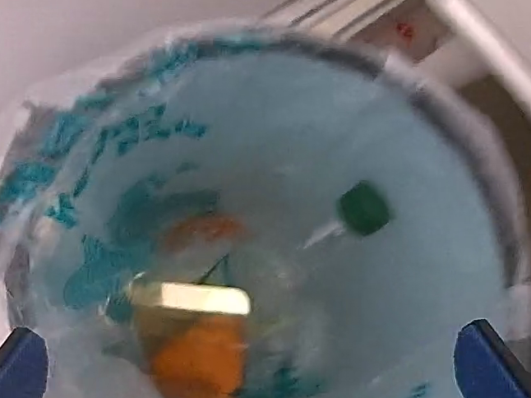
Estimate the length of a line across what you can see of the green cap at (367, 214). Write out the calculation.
True size: about 3.2 cm
Opposite edges: (348, 190), (380, 229)
Size in the image = sqrt((380 - 348)^2 + (229 - 190)^2) = 50 px
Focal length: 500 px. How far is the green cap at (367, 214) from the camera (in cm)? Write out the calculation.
Depth = focal length * true size / size in the image = 500 * 3.2 / 50 = 32.0 cm
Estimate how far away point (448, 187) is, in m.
0.264
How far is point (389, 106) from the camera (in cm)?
26.3
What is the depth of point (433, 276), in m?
0.283
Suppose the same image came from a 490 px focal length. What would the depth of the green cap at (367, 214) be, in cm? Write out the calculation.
Depth = focal length * true size / size in the image = 490 * 3.2 / 50 = 31.4 cm
